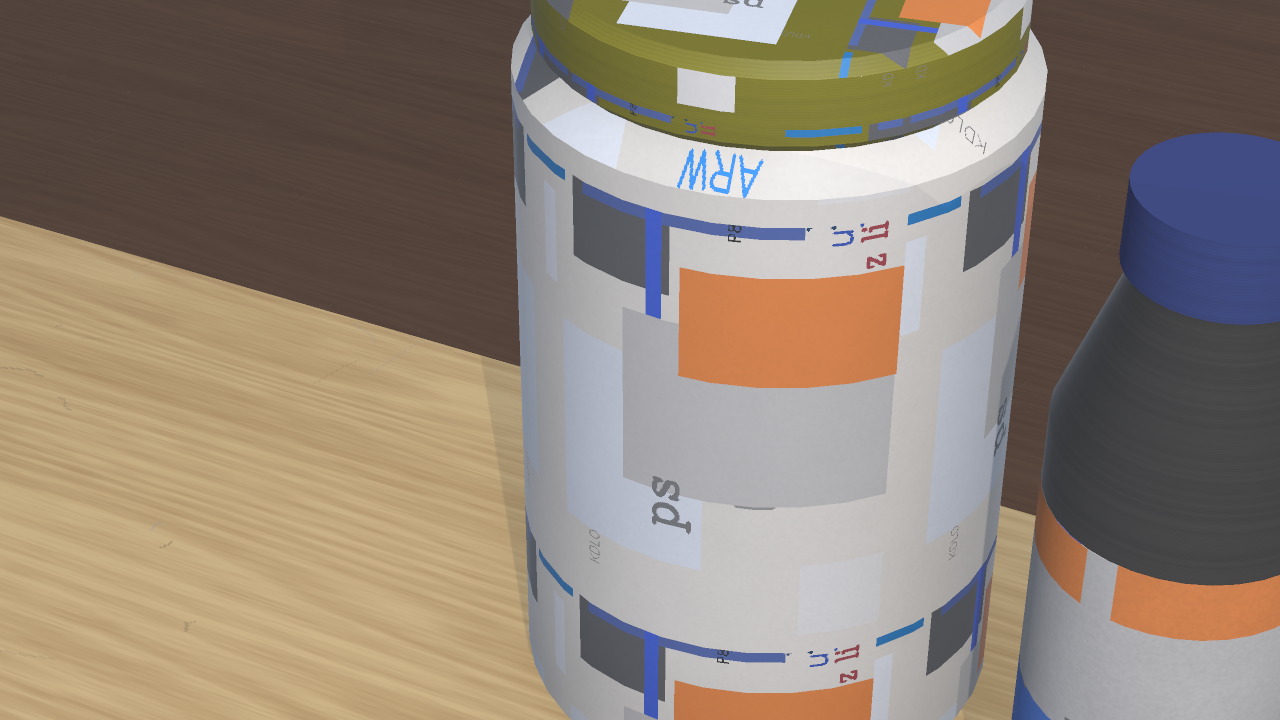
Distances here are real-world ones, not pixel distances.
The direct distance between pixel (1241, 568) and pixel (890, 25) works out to 9.4 centimetres.
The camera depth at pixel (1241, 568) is 36.8 centimetres.
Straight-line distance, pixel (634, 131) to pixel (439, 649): 13.9 centimetres.
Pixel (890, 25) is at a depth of 36.9 centimetres.
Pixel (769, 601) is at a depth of 41.3 centimetres.
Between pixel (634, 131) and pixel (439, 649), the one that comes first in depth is pixel (634, 131).
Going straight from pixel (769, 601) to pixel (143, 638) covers 13.3 centimetres.
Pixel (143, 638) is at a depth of 47.8 centimetres.
